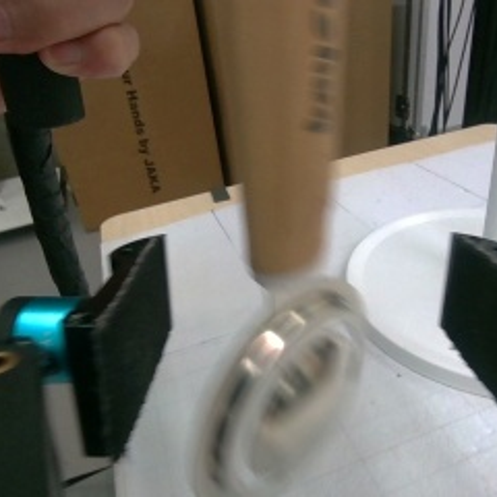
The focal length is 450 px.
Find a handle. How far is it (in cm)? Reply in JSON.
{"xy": [40, 92], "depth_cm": 16.4}
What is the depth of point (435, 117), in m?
1.29
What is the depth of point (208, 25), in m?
1.71
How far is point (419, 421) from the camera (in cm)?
24.5
